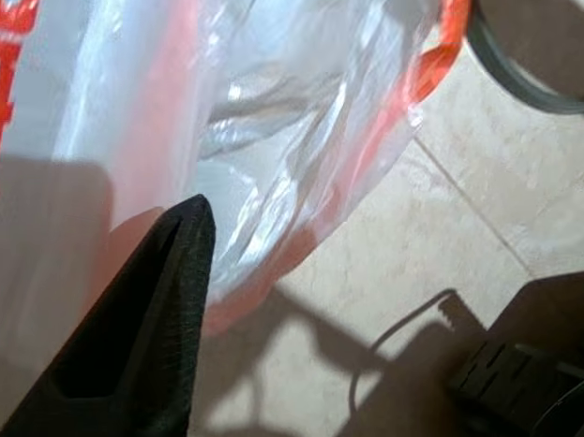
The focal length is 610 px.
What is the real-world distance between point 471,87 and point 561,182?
13.5cm

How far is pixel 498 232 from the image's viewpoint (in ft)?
1.770

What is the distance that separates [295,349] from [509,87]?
295mm

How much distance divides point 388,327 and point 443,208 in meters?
0.113

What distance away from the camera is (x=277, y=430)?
1.562ft

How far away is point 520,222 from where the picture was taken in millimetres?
548

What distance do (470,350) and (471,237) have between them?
103 mm

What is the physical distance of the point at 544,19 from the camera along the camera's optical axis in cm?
54.2

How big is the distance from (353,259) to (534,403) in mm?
174

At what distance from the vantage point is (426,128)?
508 millimetres

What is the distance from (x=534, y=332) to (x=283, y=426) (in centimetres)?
25.9

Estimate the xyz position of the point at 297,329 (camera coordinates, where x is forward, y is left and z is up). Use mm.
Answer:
(477, -5, -88)

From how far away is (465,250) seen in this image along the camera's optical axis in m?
0.527

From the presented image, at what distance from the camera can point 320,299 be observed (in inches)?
18.98

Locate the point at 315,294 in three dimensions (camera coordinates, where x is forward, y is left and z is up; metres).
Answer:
(0.481, -0.019, -0.060)

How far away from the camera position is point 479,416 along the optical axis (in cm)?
46.0

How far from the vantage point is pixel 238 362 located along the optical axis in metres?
0.463

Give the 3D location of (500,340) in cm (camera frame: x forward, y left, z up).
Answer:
(54.7, -19.3, -11.3)
